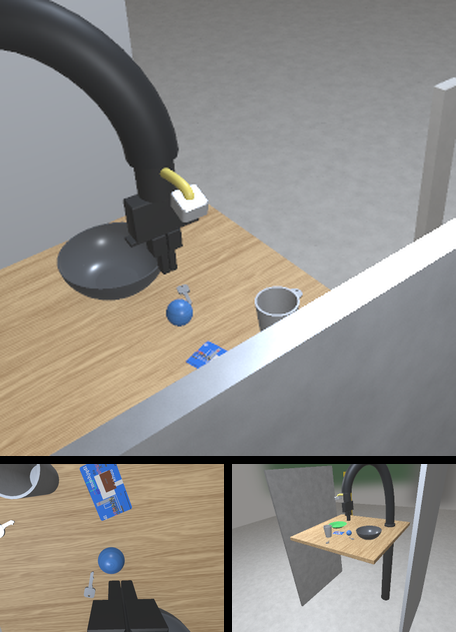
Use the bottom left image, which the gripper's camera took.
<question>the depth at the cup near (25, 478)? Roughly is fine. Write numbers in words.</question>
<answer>Two hundred thirty-three millimetres</answer>
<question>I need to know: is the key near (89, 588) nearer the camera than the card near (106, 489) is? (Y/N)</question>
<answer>N</answer>
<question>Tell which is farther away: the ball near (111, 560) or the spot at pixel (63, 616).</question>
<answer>The spot at pixel (63, 616)</answer>
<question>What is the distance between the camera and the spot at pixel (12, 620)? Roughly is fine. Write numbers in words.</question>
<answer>Three hundred fifteen millimetres</answer>
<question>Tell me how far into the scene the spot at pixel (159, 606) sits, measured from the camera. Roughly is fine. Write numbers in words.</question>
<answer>Three hundred two millimetres</answer>
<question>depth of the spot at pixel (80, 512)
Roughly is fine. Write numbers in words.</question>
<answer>Two hundred fifty-nine millimetres</answer>
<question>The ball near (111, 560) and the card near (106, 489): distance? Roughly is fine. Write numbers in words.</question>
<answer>One hundred ten millimetres</answer>
